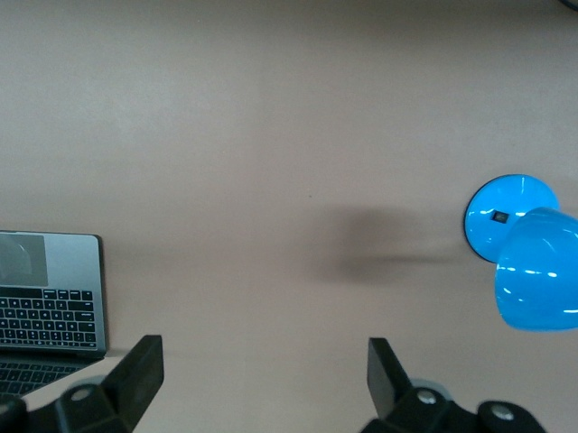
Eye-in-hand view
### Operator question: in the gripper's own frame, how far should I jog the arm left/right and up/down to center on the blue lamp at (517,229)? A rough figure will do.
right: 218 millimetres and up: 31 millimetres

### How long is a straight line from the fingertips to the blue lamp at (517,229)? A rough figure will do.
approximately 269 millimetres

